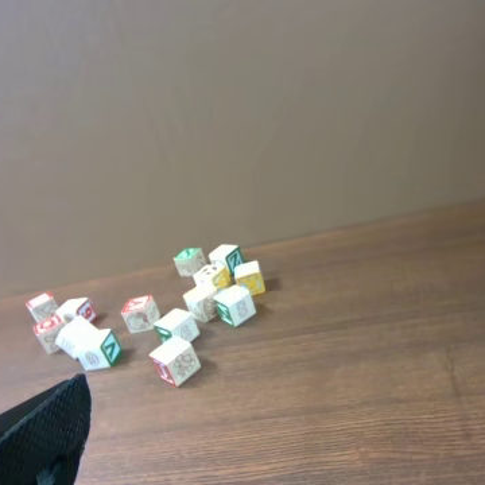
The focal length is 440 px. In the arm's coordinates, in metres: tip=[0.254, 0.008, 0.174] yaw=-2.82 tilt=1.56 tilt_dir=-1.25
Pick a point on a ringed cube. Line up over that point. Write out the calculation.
Ringed cube: at (140, 314)
Going straight down, the gripper lands: below the picture
Offset right in the picture ≈ -0.226 m
Offset up in the picture ≈ 0.342 m
Picture right, in the arm's axes = (cos(yaw), sin(yaw)) = (cos(-2.82), sin(-2.82)) = (-0.949, -0.316)
Picture up, in the arm's axes = (-sin(yaw), cos(yaw)) = (0.316, -0.949)
Move = offset right × picture right + offset up × picture up = -0.226 × (-0.949, -0.316) + 0.342 × (0.316, -0.949) = (0.323, -0.253) m
Goal = tip + move = (0.254, 0.008) + (0.323, -0.253) = (0.577, -0.245) m
Length of the move = √(0.323² + (-0.253)²) = 0.410 m
Lined up before the move (within 0.02 m)? 0.410 ≥ 0.02, so no
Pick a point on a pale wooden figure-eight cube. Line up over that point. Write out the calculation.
Pale wooden figure-eight cube: at (233, 301)
Going straight down, the gripper lands: below the picture
Offset right in the picture ≈ -0.110 m
Offset up in the picture ≈ 0.318 m
Picture right, in the arm's axes = (cos(yaw), sin(yaw)) = (cos(-2.82), sin(-2.82)) = (-0.949, -0.316)
Picture up, in the arm's axes = (-sin(yaw), cos(yaw)) = (0.316, -0.949)
Move = offset right × picture right + offset up × picture up = -0.110 × (-0.949, -0.316) + 0.318 × (0.316, -0.949) = (0.205, -0.267) m
Goal = tip + move = (0.254, 0.008) + (0.205, -0.267) = (0.459, -0.259) m
Length of the move = √(0.205² + (-0.267)²) = 0.337 m
Lined up before the move (within 0.02 m)? 0.337 ≥ 0.02, so no
